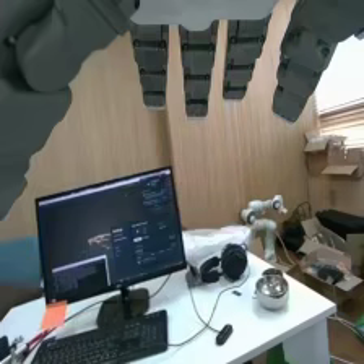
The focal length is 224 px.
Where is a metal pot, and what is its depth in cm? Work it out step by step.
Position in the image: (272, 289)
Opposite edges: (256, 289), (288, 289)
Span in the image = 288 − 256 = 32 px
Actual span ≈ 10.6 cm
Depth = focal length × actual span / span in the image = 224 × 10.6 / 32 = 74.2 cm
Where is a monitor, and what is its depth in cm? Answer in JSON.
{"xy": [114, 236], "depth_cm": 87.5}
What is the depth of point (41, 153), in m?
2.259
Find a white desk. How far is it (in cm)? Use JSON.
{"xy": [242, 329], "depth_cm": 68.5}
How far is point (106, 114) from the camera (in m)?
2.432
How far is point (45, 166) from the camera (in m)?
2.274
